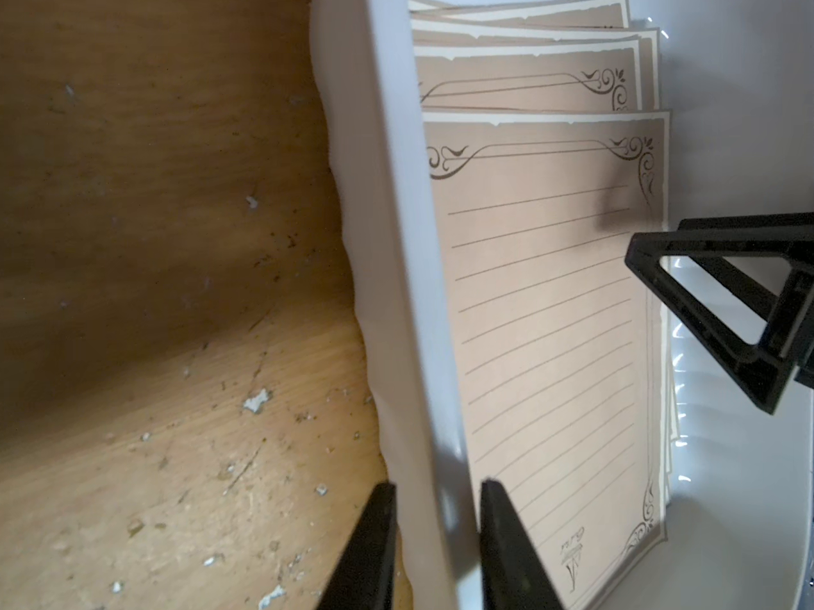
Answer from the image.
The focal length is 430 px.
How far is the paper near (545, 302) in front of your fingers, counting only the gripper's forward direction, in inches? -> Roughly 3.9 in ahead of the tips.
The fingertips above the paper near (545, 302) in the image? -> No.
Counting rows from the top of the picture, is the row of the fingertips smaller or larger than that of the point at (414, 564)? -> The row number is smaller for the fingertips.
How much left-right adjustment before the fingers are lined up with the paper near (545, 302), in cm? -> 5.2 cm to the right to line up with the paper near (545, 302).
